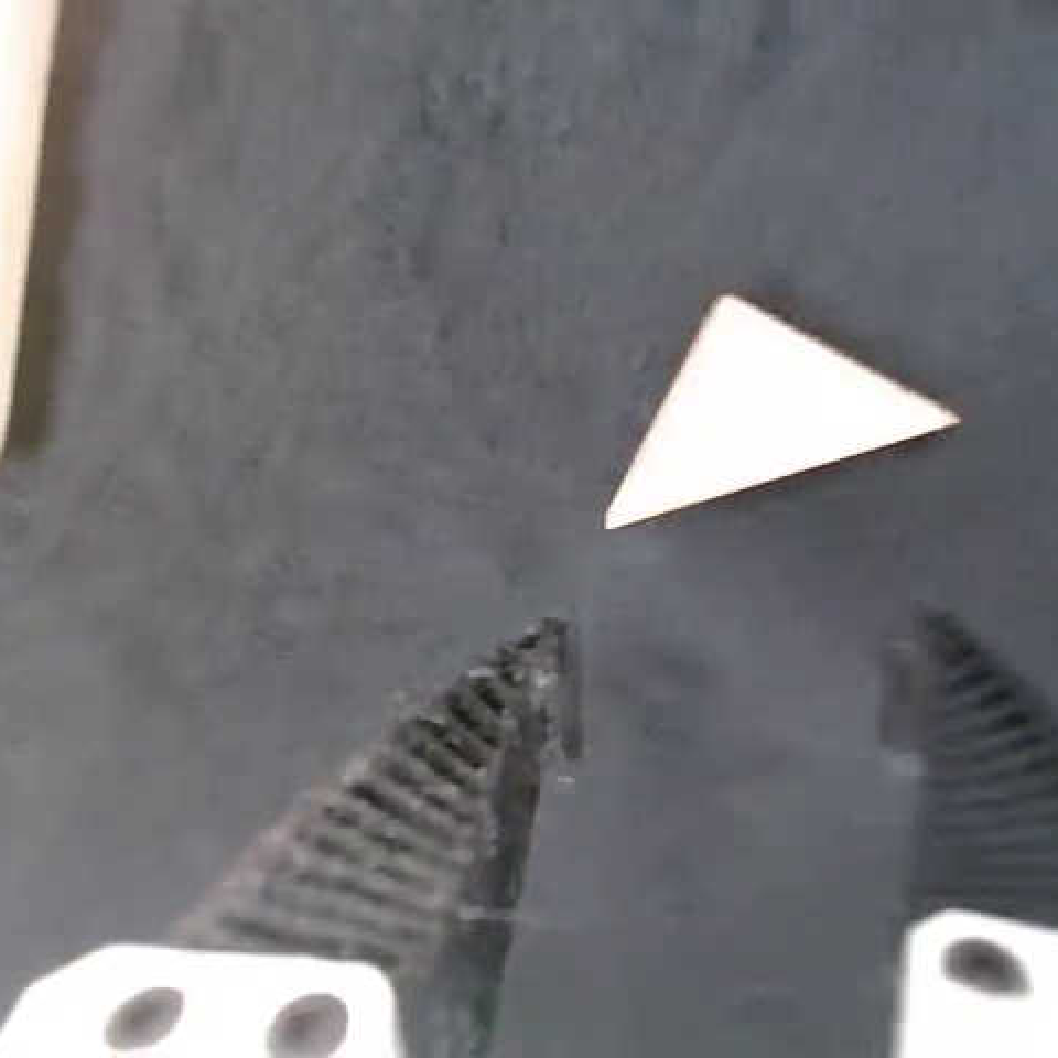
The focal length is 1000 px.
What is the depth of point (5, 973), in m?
0.174
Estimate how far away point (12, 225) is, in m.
0.126
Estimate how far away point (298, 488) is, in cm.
14.2
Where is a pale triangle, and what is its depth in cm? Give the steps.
Pixel: (768, 426)
Edge pixels: (729, 296), (783, 478)
Apparent span = sqrt((783 - 729)^2 + (478 - 296)^2) = 190 px
True span: about 2.7 cm
Depth = focal length * true span / apparent span = 1000 * 2.7 / 190 = 14.2 cm
